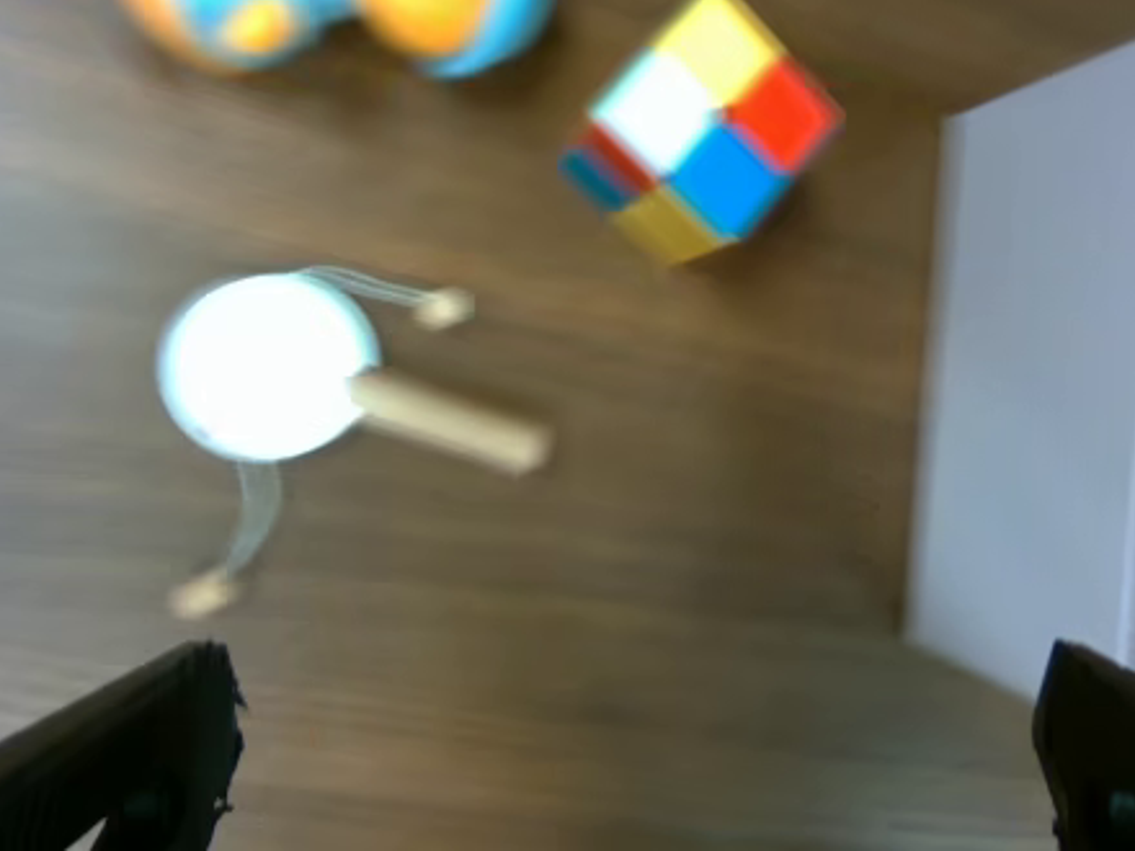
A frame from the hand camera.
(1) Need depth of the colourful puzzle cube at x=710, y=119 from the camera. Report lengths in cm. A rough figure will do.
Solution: Estimated at 22 centimeters.
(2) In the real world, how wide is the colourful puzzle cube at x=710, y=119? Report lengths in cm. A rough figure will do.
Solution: It's about 7 centimeters across.
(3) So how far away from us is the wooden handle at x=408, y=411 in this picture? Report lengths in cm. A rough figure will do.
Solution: It's 24 centimeters away.
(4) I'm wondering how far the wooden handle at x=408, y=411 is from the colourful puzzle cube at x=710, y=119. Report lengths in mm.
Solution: My estimate is 115 millimeters.
